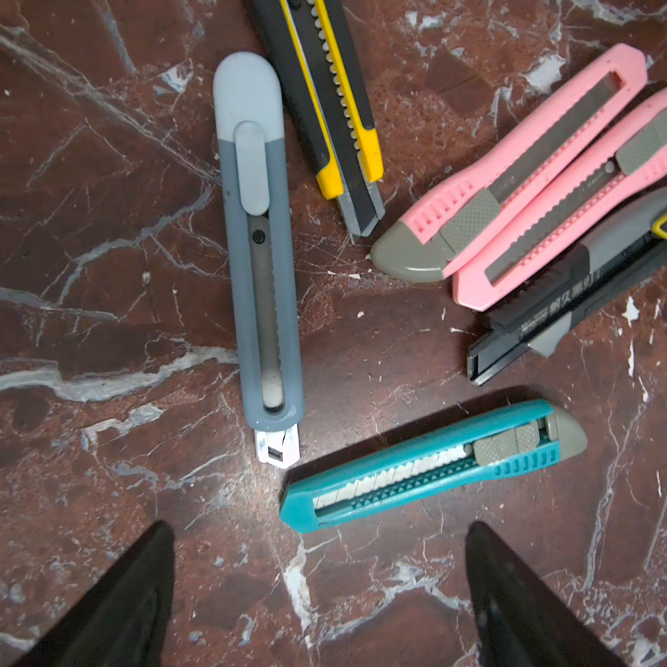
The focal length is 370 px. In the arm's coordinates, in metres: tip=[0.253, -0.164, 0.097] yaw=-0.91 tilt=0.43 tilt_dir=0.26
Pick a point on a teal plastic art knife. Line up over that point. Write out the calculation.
Teal plastic art knife: pixel (520, 438)
Going straight down, the gripper lands at: (294, 434)
Offset right in the image ≈ 0.111 m
Offset up in the image ≈ -0.008 m
Image right, in the arm's axes = (cos(yaw), sin(yaw)) = (cos(-0.91), sin(-0.91)) = (0.614, -0.790)
Image up, in the arm's axes = (-sin(yaw), cos(yaw)) = (0.790, 0.614)
Move = offset right × image right + offset up × image up = 0.111 × (0.614, -0.790) + (-0.008) × (0.790, 0.614) = (0.062, -0.093) m
New position = tip + move = (0.253, -0.164) + (0.062, -0.093) = (0.315, -0.257) m
Length of the move = √(0.062² + (-0.093)²) = 0.112 m
Lined up to begin with (within 0.02 m)? 0.112 ≥ 0.02, so no
